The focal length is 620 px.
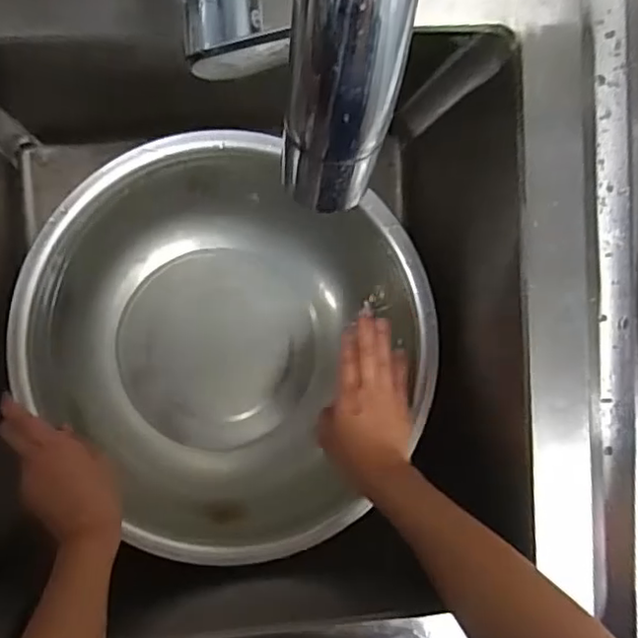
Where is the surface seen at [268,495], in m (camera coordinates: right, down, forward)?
(-0.050, 0.173, 0.599)

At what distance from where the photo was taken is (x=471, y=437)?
519 millimetres

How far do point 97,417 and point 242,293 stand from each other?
0.180m

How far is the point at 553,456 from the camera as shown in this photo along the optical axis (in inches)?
17.87

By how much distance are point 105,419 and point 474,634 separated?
0.362 metres

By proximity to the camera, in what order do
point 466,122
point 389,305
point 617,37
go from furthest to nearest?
point 389,305 > point 466,122 > point 617,37

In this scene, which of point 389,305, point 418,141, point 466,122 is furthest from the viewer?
point 418,141

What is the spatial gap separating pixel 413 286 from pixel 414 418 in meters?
0.120

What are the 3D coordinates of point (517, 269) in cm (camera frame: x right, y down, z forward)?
(13.9, -3.4, 46.3)

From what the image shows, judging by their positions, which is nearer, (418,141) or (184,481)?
(184,481)

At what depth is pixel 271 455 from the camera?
0.603m

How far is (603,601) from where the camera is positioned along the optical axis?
45.5 cm

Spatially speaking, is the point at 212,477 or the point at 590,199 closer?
the point at 590,199

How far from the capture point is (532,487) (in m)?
0.454

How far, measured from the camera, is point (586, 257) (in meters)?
0.450

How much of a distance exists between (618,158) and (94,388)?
0.461 metres

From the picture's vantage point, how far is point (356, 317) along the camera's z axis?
1.943 feet

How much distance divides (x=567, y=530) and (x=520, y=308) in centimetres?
16.3

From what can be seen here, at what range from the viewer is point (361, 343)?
1.885ft

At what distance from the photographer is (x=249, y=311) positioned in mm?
602

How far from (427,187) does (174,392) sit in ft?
1.036

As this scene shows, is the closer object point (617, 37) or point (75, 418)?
point (617, 37)

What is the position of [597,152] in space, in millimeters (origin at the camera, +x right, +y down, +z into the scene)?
(185, -111, 449)
